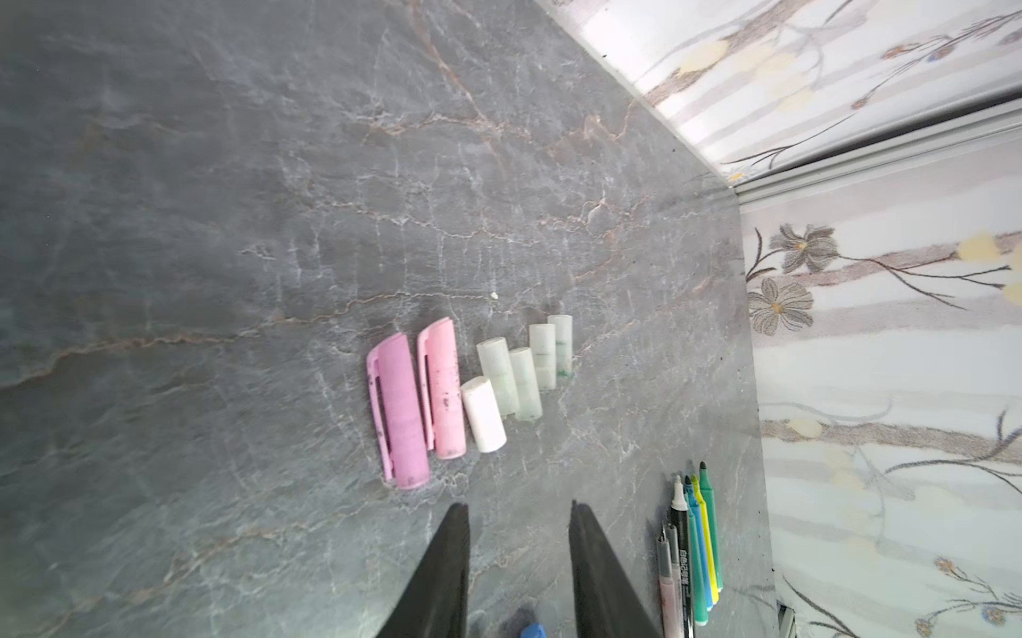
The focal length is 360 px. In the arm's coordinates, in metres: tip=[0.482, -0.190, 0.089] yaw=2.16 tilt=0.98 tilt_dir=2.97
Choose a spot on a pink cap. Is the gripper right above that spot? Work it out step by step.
Pink cap: at (388, 360)
Going straight down, the gripper lands at: (519, 521)
Gap right in the image ≈ -0.007 m
Gap up in the image ≈ 0.042 m
Image right, in the arm's axes = (cos(yaw), sin(yaw)) = (cos(2.16), sin(2.16)) = (-0.556, 0.831)
Image up, in the arm's axes = (-sin(yaw), cos(yaw)) = (-0.831, -0.556)
Move = gap right * image right + gap up * image up = -0.007 * (-0.556, 0.831) + 0.042 * (-0.831, -0.556) = (-0.031, -0.029) m
New position = tip + move = (0.482, -0.190) + (-0.031, -0.029) = (0.451, -0.219) m
Distance to move = sqrt((-0.031)^2 + (-0.029)^2) = 0.042 m
Lined up (within 0.02 m)? 0.042 >= 0.02, so no
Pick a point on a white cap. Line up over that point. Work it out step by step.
White cap: at (477, 391)
Going straight down, the gripper lands at: (519, 521)
Gap right in the image ≈ 0.036 m, after correcting for the viewing angle (in raw pixels, the point is left of the landing spot)
Gap up in the image ≈ 0.030 m
Image right, in the arm's axes = (cos(yaw), sin(yaw)) = (cos(2.16), sin(2.16)) = (-0.556, 0.831)
Image up, in the arm's axes = (-sin(yaw), cos(yaw)) = (-0.831, -0.556)
Move = gap right * image right + gap up * image up = 0.036 * (-0.556, 0.831) + 0.030 * (-0.831, -0.556) = (-0.045, 0.013) m
New position = tip + move = (0.482, -0.190) + (-0.045, 0.013) = (0.437, -0.177) m
Distance to move = sqrt((-0.045)^2 + 0.013^2) = 0.047 m
Already lined up (within 0.02 m)? 0.047 >= 0.02, so no
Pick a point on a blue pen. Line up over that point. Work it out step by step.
Blue pen: at (690, 495)
Going straight down, the gripper lands at: (519, 521)
Gap right in the image ≈ 0.306 m
Gap up in the image ≈ -0.066 m, after correcting for the viewing angle (in raw pixels, the point is above the landing spot)
Image right, in the arm's axes = (cos(yaw), sin(yaw)) = (cos(2.16), sin(2.16)) = (-0.556, 0.831)
Image up, in the arm's axes = (-sin(yaw), cos(yaw)) = (-0.831, -0.556)
Move = gap right * image right + gap up * image up = 0.306 * (-0.556, 0.831) + (-0.066) * (-0.831, -0.556) = (-0.115, 0.291) m
New position = tip + move = (0.482, -0.190) + (-0.115, 0.291) = (0.367, 0.101) m
Distance to move = sqrt((-0.115)^2 + 0.291^2) = 0.313 m
Already lined up (within 0.02 m)? 0.313 >= 0.02, so no
